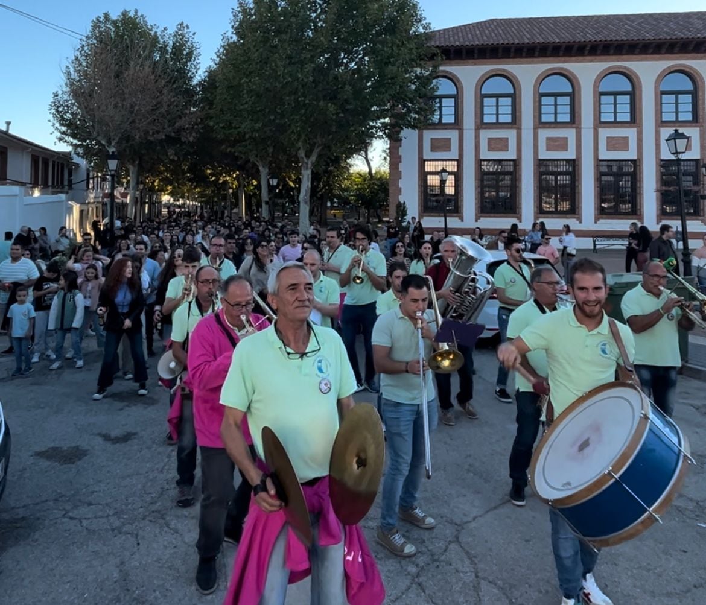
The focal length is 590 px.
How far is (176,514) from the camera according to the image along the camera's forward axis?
4246 mm

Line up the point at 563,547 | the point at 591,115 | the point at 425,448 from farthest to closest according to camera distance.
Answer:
the point at 591,115 > the point at 425,448 > the point at 563,547

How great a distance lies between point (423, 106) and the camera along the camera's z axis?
2612 centimetres

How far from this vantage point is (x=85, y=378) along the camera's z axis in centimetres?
812

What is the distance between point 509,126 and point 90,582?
95.3 feet

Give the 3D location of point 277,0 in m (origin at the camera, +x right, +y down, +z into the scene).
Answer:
(-3.07, -12.27, 23.80)

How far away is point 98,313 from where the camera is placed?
7086 millimetres

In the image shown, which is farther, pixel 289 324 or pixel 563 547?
pixel 563 547

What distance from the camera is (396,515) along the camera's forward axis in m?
3.76

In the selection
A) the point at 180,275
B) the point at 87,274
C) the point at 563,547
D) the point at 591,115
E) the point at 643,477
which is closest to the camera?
the point at 643,477

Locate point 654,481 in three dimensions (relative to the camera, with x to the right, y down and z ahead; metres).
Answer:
(1.28, 0.76, 2.50)

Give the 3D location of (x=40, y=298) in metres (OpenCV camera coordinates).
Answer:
(-4.78, -0.06, 8.98)

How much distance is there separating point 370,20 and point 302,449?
23.5 m

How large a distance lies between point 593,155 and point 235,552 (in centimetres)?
2937

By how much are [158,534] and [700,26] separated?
34.5m

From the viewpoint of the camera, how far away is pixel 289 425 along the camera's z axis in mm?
2414

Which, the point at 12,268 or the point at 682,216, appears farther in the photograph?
the point at 682,216

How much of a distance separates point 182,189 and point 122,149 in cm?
2303

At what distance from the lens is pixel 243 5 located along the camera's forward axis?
2514 cm

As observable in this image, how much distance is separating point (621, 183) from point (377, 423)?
30.7 metres

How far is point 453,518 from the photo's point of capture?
4.22 metres

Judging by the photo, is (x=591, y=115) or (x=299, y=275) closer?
(x=299, y=275)

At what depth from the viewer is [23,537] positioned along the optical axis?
391cm
